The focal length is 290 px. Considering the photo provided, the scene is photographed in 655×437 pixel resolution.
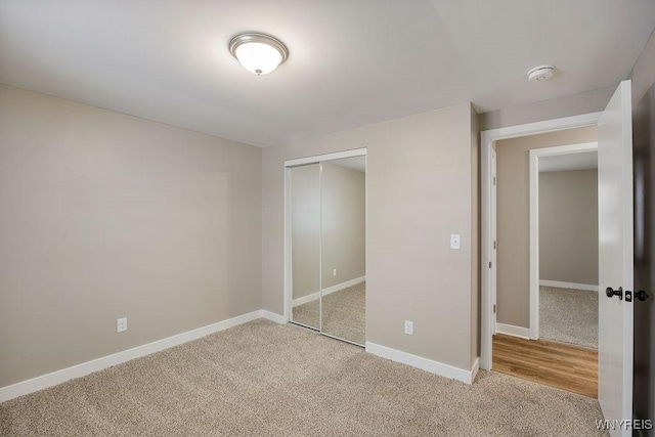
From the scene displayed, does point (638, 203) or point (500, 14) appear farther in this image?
point (638, 203)

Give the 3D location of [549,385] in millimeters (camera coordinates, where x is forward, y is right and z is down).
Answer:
(2455, 1875, 1412)

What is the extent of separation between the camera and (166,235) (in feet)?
10.2

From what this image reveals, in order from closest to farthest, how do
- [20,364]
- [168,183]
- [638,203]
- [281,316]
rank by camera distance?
[638,203] → [20,364] → [168,183] → [281,316]

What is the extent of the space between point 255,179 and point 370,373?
2803 millimetres

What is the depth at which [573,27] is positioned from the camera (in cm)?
151

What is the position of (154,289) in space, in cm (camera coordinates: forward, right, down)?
(303, -181, 74)

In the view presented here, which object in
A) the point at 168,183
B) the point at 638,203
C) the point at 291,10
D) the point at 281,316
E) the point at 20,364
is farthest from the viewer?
the point at 281,316

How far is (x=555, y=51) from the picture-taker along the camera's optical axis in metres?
1.73

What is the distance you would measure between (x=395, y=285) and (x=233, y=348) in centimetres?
185

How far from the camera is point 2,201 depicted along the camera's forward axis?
7.11ft

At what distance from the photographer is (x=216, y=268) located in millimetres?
3594

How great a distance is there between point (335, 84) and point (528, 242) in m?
2.93

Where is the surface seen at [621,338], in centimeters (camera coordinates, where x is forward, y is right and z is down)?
(158, 160, 65)

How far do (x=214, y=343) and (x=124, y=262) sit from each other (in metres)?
1.27

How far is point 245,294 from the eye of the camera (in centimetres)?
393

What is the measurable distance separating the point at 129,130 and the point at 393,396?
339cm

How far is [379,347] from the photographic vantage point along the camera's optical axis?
3.01 meters

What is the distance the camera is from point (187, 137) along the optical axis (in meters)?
3.32

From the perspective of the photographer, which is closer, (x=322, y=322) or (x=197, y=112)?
(x=197, y=112)

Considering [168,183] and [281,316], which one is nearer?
[168,183]

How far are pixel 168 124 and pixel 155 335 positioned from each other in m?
2.24

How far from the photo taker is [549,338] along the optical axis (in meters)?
3.41
